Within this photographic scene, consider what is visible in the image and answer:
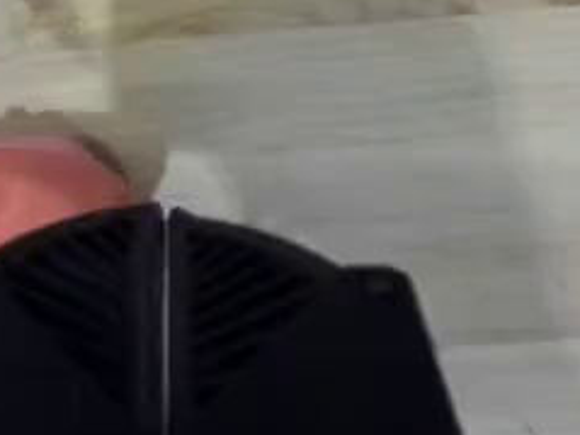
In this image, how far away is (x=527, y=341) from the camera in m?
0.378

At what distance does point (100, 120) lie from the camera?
1.040 feet

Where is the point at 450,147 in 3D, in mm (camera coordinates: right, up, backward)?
(57, 26, -336)

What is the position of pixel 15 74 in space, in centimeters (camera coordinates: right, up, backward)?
(-9.8, 5.1, -30.6)

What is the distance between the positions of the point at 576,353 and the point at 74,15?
0.240 metres

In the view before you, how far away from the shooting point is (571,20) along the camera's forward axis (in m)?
0.319

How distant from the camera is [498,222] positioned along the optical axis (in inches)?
13.87

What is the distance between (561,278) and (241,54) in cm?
15.4

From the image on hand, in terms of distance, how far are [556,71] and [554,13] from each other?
0.070ft

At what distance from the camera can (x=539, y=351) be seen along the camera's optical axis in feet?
1.249

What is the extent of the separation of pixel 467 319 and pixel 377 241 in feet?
0.169

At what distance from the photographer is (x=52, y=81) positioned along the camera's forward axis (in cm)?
30.8

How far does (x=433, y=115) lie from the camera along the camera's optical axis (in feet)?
1.082

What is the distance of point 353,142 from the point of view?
33.1 centimetres

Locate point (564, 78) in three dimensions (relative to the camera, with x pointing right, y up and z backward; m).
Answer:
(0.095, 0.049, -0.329)

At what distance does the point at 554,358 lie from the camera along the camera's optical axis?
383mm
